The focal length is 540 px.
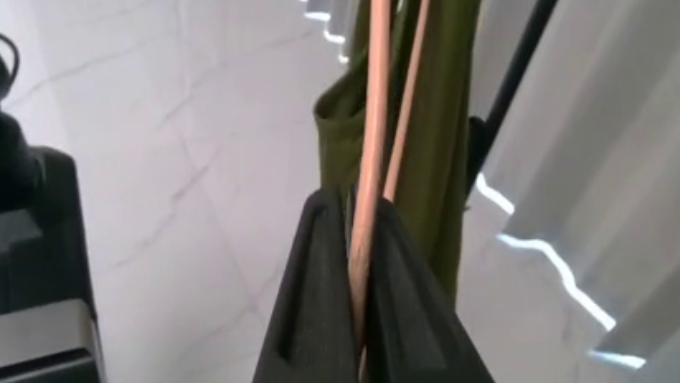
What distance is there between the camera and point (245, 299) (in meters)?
1.330

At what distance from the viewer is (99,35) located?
6.896 ft

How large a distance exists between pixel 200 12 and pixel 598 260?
184.8 centimetres

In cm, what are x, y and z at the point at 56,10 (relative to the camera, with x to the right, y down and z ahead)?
(-119.3, -76.4, 219.7)

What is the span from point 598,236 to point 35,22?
218.7 cm

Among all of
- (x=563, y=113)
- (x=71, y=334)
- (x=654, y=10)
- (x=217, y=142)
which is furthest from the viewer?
(x=217, y=142)

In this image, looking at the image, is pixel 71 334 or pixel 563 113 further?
pixel 563 113

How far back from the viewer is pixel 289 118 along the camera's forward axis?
190.0 cm

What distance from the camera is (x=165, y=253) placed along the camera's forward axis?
138.8cm

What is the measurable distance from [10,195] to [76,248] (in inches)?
3.14

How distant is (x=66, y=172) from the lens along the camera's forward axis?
1.795ft

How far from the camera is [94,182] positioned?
5.015 ft

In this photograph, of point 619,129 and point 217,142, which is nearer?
point 619,129

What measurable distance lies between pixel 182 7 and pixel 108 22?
13.07 inches

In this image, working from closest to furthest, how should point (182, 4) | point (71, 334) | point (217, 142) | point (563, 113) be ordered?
1. point (71, 334)
2. point (563, 113)
3. point (217, 142)
4. point (182, 4)

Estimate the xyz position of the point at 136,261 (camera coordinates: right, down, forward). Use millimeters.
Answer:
(-531, 182, 1354)

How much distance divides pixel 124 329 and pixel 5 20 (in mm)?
1584

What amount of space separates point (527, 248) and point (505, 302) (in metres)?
0.233

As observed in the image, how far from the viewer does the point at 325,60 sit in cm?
221.0

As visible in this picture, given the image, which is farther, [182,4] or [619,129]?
[182,4]

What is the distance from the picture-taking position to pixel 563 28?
4.514 ft

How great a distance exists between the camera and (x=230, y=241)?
1452 millimetres

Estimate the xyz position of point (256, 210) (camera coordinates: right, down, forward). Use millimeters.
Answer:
(-245, 55, 1557)
